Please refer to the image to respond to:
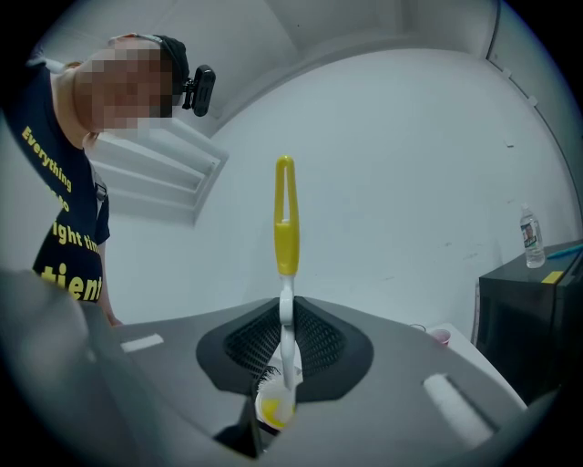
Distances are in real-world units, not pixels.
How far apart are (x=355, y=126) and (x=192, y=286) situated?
5.281 feet

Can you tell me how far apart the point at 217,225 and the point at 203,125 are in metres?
1.400

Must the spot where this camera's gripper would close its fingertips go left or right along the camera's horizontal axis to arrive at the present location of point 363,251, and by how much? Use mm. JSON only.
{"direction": "right", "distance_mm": 291}

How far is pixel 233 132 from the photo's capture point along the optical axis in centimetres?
97.5

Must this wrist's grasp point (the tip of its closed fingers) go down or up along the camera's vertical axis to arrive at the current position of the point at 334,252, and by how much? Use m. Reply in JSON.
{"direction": "down", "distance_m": 0.035}

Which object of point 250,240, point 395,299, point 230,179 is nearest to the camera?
point 395,299

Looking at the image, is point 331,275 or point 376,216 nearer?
point 376,216

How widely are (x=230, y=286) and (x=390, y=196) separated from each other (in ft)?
3.162

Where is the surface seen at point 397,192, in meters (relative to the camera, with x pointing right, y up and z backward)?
(0.423, 0.151, -0.456)

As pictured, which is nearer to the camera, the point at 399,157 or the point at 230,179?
the point at 399,157

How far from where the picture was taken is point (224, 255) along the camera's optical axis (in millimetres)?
830

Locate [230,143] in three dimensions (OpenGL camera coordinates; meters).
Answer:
(-0.510, 0.724, -0.971)

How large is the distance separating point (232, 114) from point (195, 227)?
1375 mm

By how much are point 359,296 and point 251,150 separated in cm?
103.0

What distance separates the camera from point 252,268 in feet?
2.352

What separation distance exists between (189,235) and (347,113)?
143.9 centimetres

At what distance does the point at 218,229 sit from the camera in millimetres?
886

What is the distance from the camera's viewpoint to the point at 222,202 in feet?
2.941

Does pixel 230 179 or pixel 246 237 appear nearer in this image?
pixel 246 237

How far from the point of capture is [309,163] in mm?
640

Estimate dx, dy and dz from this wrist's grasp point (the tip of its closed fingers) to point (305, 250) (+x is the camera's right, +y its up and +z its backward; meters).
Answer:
(0.070, -0.034, -0.497)

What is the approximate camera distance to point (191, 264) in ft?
3.390

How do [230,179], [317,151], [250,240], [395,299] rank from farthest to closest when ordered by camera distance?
[230,179], [250,240], [317,151], [395,299]

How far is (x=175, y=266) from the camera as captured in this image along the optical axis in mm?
886

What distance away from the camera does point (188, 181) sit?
105.3 cm

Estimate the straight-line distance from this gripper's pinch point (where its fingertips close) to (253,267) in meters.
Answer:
0.658

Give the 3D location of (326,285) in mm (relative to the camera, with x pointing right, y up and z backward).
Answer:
(148, -229, -546)
